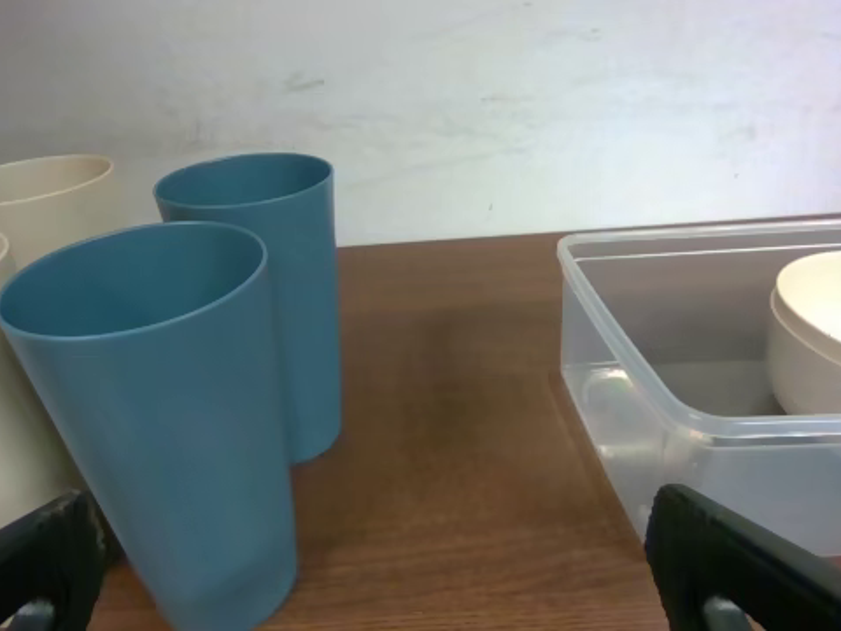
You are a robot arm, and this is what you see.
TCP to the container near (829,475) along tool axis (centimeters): 11
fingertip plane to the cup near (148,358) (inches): 3
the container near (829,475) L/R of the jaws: right
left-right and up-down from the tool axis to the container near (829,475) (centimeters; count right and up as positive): [18, -9]
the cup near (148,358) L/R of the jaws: left
